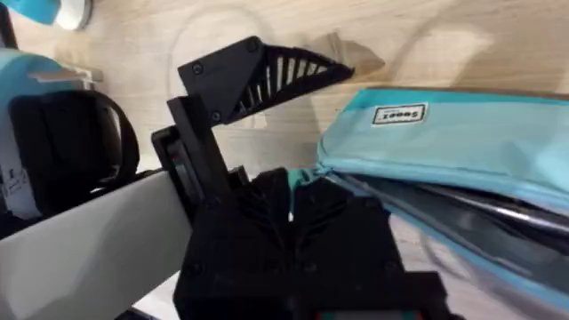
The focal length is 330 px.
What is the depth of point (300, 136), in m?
0.312
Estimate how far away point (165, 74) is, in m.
0.387
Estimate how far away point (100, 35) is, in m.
0.434
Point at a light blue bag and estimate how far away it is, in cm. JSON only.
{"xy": [481, 141], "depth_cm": 19.6}
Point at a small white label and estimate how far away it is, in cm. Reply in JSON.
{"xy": [407, 114], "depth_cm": 22.5}
